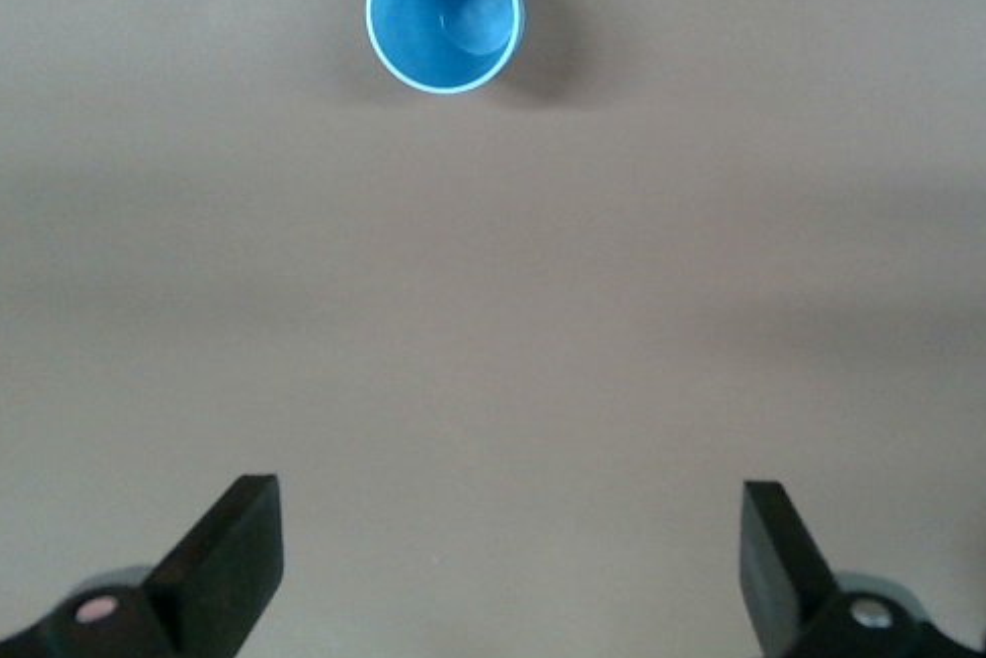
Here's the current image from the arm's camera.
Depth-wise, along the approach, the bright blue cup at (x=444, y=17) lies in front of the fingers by 35 centimeters.
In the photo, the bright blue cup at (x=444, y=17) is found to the left of the gripper.
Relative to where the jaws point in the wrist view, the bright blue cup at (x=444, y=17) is 14 centimeters up.
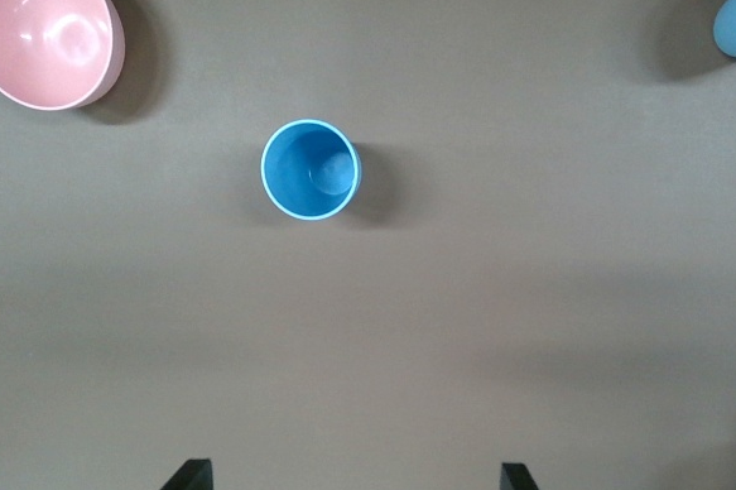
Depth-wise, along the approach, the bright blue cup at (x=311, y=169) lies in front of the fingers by 34 centimeters.
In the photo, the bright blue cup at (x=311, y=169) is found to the left of the gripper.
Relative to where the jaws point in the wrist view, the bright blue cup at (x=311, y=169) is 15 centimeters up.
